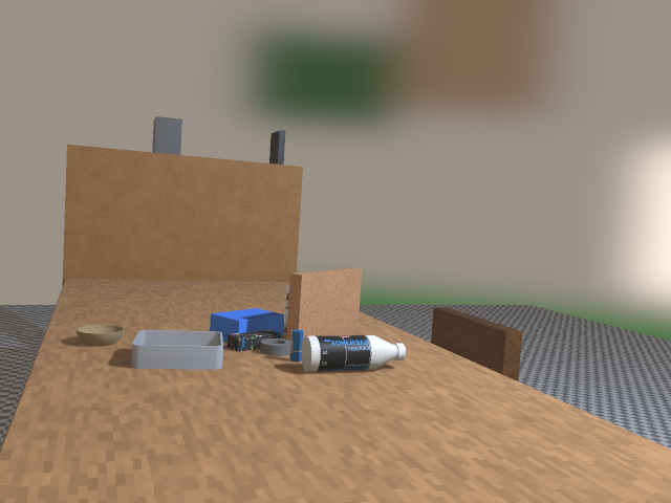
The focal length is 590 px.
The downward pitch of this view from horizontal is 4 degrees.
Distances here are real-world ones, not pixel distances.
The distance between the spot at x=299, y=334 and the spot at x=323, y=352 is 85 mm.
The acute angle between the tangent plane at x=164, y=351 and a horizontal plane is 88 degrees.
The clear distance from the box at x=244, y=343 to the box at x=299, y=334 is 90 mm.
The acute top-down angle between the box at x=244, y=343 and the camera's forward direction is 47 degrees.
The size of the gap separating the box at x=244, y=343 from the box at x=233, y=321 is 7 mm.
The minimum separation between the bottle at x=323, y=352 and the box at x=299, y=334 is 24 mm.
